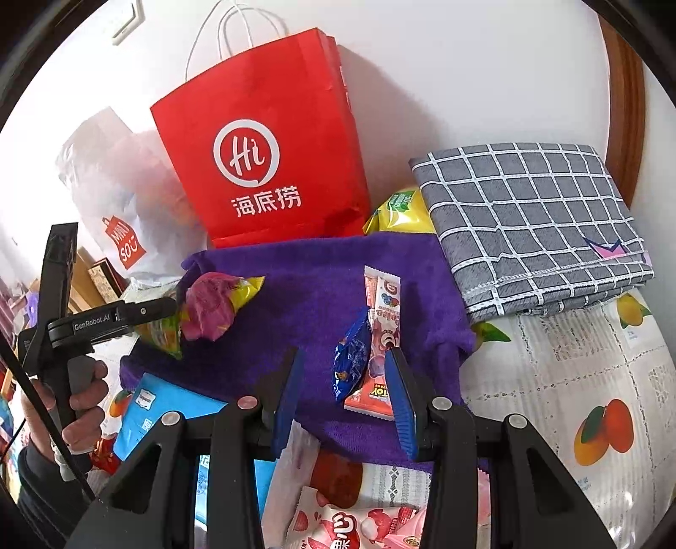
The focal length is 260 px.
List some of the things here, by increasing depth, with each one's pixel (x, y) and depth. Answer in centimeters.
- light blue package: [154, 396]; 15.0 cm
- blue snack packet: [351, 357]; 17.6 cm
- pink yellow snack packet: [383, 290]; 21.6 cm
- pink yellow snack packet: [211, 304]; 22.8 cm
- red paper bag: [263, 144]; 23.8 cm
- purple towel: [312, 291]; 28.6 cm
- yellow snack bag: [405, 211]; 29.0 cm

